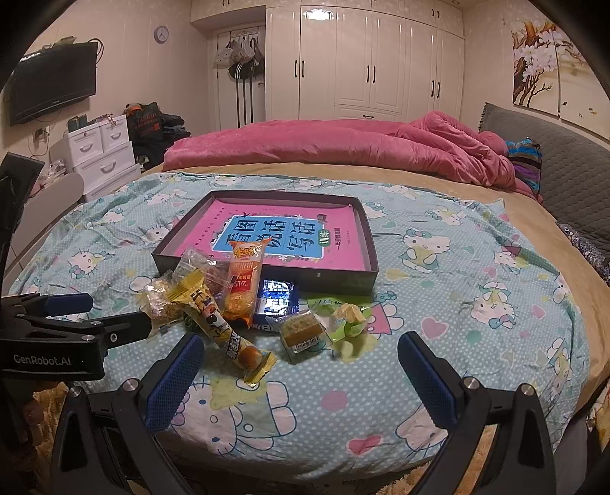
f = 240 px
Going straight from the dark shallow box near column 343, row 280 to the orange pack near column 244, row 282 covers 11.7 centimetres.
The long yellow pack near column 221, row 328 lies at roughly 18.7 centimetres from the camera.
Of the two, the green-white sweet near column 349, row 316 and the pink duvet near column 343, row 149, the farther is the pink duvet.
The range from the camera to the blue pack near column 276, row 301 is 24.9 centimetres.
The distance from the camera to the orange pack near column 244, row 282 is 22.5 centimetres.
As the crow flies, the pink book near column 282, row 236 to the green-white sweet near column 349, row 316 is 19.0 centimetres.
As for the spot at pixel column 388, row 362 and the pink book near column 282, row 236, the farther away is the pink book near column 282, row 236.
